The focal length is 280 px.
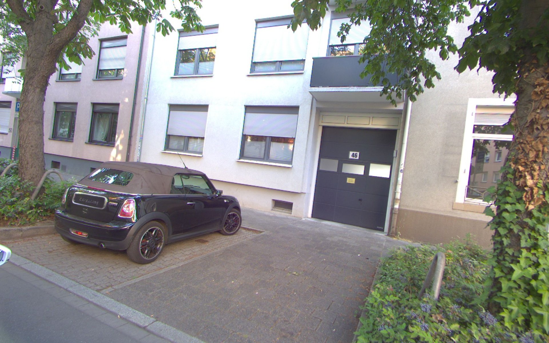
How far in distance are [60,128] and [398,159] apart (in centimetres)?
1738

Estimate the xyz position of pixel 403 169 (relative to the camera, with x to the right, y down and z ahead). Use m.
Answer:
(3.55, -0.25, 7.85)

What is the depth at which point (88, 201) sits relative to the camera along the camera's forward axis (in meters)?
4.08

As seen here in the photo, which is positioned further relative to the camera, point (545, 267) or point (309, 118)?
point (309, 118)

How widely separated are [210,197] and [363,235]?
438 centimetres

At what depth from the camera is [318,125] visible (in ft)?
30.9

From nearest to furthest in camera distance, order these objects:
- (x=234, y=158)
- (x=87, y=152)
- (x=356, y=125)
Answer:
(x=356, y=125) → (x=234, y=158) → (x=87, y=152)

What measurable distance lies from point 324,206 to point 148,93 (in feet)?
28.8

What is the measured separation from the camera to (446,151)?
748cm

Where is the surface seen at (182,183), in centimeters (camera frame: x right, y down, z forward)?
(-162, 7, 489)

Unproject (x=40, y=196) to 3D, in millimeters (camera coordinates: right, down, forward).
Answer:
(-4443, 312, 5323)

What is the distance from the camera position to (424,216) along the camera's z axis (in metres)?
7.62

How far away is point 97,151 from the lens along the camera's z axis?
13420 millimetres

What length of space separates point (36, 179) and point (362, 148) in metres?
8.20

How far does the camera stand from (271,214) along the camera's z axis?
9410 millimetres

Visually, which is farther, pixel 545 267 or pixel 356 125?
pixel 356 125

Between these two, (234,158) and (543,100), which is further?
(234,158)

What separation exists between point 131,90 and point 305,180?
903cm

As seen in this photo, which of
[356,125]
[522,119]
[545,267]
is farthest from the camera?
[356,125]

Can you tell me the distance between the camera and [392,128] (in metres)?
8.53

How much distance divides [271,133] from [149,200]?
6097mm

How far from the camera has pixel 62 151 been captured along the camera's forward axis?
14604mm

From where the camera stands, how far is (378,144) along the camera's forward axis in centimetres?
880
